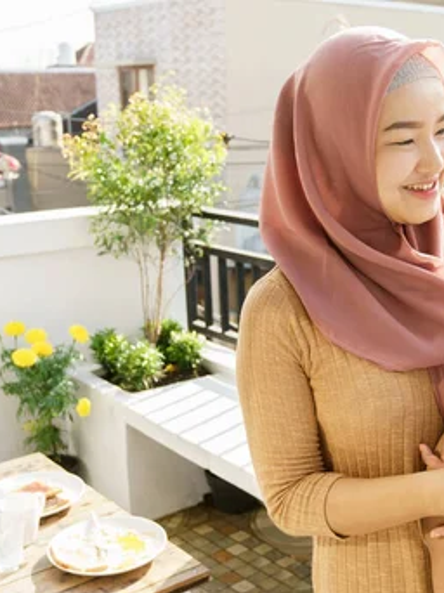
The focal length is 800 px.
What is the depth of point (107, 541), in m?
2.096
